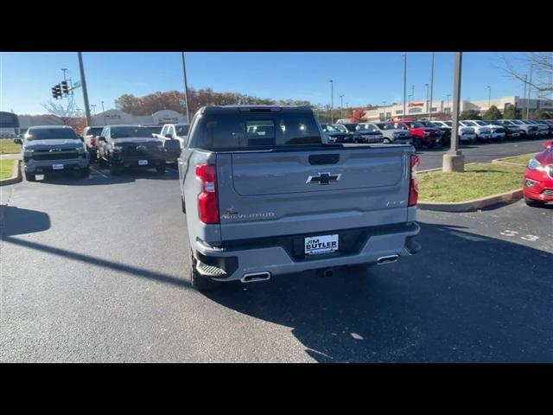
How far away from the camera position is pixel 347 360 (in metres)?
2.84

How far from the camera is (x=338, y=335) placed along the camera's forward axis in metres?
3.18

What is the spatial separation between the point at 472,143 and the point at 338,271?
26035mm

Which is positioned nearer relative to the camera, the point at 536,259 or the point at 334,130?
the point at 536,259

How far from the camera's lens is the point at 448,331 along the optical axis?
3170 mm

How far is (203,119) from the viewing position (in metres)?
4.71

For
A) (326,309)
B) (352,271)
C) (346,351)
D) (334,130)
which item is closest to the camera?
(346,351)

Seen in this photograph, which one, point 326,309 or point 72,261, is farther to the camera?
point 72,261

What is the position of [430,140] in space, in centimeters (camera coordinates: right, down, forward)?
(991, -430, 2288)

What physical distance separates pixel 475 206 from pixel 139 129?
12.9 m

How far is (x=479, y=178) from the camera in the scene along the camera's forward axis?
9.64m

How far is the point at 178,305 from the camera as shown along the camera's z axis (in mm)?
3734

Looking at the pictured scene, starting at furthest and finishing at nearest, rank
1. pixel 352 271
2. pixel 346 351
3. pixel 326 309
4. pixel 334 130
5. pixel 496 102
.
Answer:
pixel 496 102
pixel 334 130
pixel 352 271
pixel 326 309
pixel 346 351

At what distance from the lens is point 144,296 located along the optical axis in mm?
3982

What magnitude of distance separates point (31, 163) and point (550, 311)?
48.0ft

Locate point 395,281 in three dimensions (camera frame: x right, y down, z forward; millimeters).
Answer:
(1407, 875, 4215)

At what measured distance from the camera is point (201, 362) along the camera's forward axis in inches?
111

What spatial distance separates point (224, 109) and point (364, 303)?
9.85 feet

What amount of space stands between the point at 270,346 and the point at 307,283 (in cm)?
134

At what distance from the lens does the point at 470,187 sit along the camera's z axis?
8648mm

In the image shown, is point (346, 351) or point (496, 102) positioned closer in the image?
point (346, 351)

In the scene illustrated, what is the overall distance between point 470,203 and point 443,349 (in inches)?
205

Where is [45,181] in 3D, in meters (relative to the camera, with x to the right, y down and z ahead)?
(-8.58, -0.98, 13.21)
